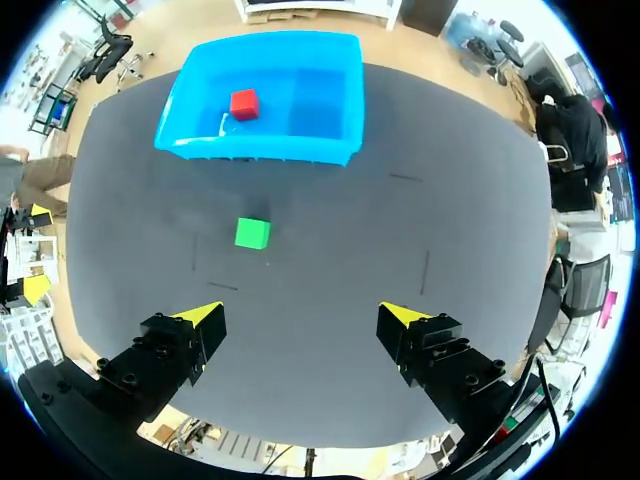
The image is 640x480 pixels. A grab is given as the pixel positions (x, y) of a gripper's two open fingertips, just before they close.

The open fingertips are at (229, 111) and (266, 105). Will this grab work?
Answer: Yes

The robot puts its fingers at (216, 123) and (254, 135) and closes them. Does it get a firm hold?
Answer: No

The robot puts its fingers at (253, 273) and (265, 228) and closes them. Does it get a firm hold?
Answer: No

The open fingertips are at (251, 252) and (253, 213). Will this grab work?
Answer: Yes

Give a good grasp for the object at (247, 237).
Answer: [[235, 229], [277, 236]]

